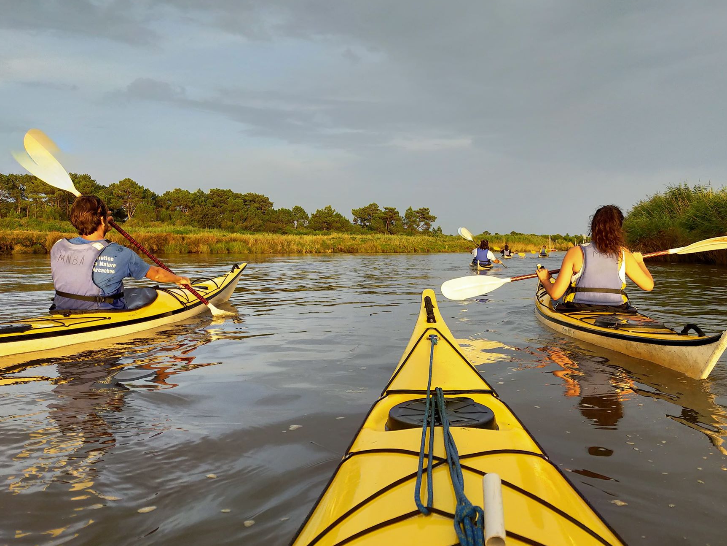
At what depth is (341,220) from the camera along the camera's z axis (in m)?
67.7

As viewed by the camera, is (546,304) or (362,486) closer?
(362,486)

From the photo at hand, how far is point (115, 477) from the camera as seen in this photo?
2.43 m

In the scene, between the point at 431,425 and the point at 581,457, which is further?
the point at 581,457

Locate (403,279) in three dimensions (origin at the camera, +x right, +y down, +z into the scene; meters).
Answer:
(1.16, 0.20, 13.84)

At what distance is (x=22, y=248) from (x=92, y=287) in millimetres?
22330

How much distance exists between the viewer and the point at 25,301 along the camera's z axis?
26.9 feet

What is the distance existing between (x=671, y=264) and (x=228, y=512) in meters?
20.1

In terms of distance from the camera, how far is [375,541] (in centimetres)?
126

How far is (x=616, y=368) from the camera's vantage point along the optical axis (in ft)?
14.4

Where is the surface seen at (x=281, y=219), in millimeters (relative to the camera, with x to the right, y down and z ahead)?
(-10524, -6790, 61769)

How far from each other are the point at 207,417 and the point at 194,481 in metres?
0.90

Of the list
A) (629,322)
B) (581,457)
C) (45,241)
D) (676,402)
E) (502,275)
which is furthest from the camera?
(45,241)

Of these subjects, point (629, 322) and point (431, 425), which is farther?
point (629, 322)

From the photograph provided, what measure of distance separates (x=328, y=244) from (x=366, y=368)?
83.8ft

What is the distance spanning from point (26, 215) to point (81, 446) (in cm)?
5950

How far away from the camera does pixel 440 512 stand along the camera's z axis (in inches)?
52.1

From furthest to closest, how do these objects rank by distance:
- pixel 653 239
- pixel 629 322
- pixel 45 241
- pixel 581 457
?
pixel 45 241 > pixel 653 239 > pixel 629 322 > pixel 581 457

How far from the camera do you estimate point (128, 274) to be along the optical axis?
18.4 feet

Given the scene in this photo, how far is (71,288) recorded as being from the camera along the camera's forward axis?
215 inches

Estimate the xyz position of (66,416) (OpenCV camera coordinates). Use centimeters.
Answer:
(-202, 97, 326)

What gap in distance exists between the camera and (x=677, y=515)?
201cm

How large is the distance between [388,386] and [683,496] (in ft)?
4.96
